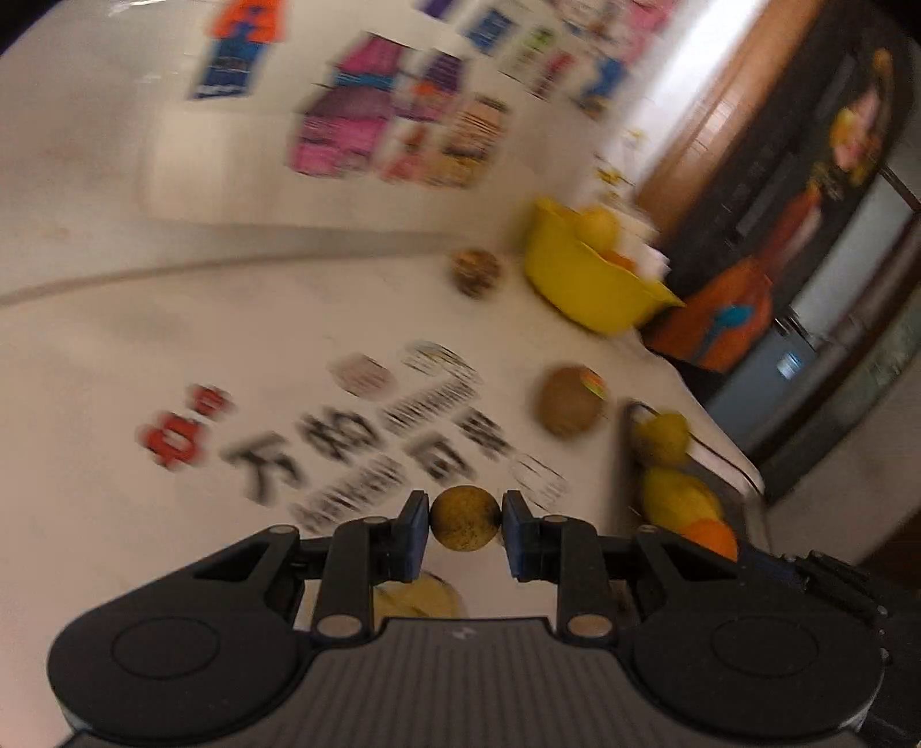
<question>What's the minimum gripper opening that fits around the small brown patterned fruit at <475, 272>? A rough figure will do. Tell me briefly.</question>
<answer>It's about 50 mm across.</answer>
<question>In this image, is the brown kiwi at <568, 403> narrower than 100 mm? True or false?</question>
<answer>True</answer>
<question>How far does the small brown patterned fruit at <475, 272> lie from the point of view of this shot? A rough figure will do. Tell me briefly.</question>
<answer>About 392 mm.</answer>
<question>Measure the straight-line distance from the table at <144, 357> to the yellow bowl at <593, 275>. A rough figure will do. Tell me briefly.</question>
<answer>It comes to 418 mm.</answer>
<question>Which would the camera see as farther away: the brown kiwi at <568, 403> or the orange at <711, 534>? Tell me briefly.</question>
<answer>Looks like the brown kiwi.</answer>
